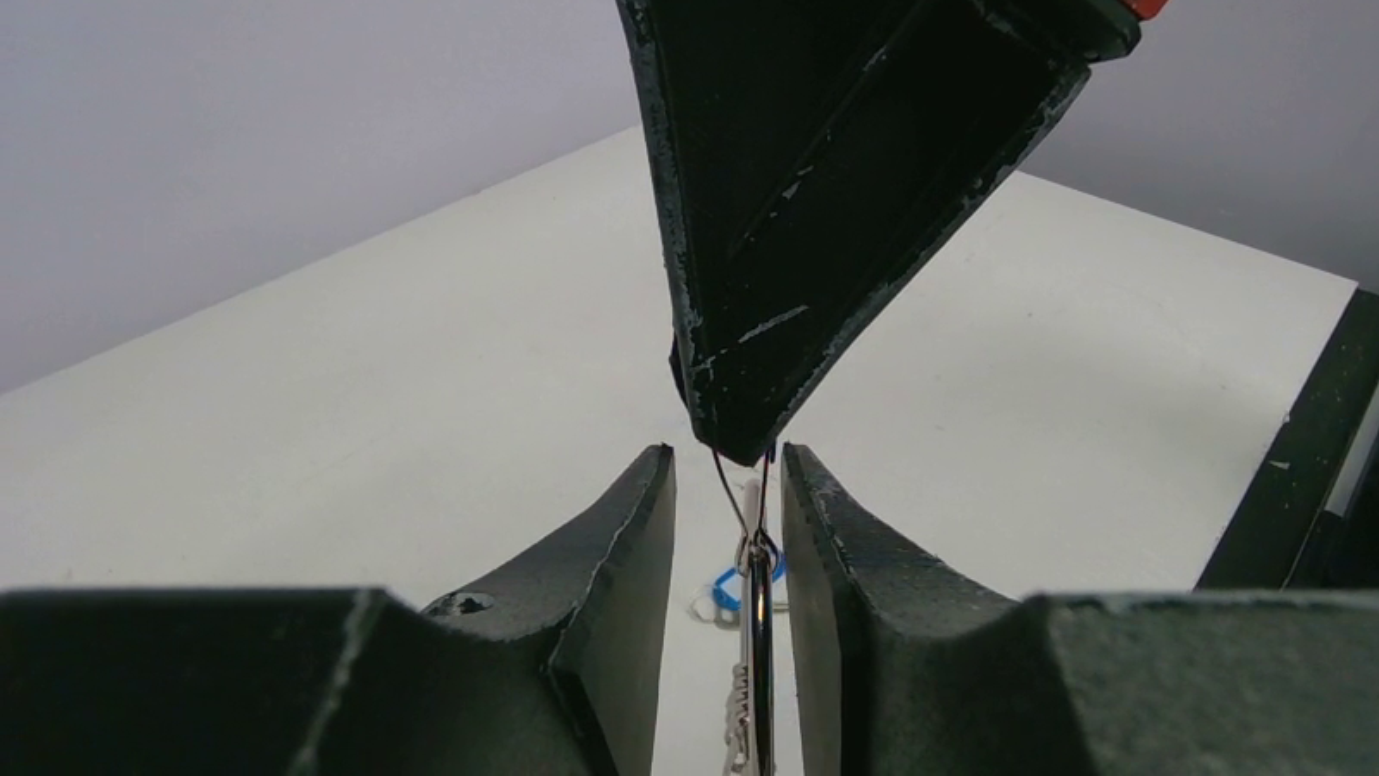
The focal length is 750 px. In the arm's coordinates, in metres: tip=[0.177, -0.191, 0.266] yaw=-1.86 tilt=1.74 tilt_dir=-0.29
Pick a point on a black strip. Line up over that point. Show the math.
Black strip: at (1260, 544)
Spot straight below the gripper: (732, 459)
Gap right in the image ≈ 0.298 m
Gap up in the image ≈ 0.163 m, ignoring height (the point only appears below the landing spot because of the viewpoint)
Image right, in the arm's axes = (cos(yaw), sin(yaw)) = (cos(-1.86), sin(-1.86)) = (-0.285, -0.958)
Image up, in the arm's axes = (-sin(yaw), cos(yaw)) = (0.958, -0.285)
Move = gap right × image right + gap up × image up = 0.298 × (-0.285, -0.958) + 0.163 × (0.958, -0.285) = (0.071, -0.332) m
Target = tip + move = (0.177, -0.191) + (0.071, -0.332) = (0.248, -0.523) m
Distance to move = √(0.071² + (-0.332)²) = 0.340 m
Lined up before moving (within 0.02 m)? 0.340 ≥ 0.02, so no
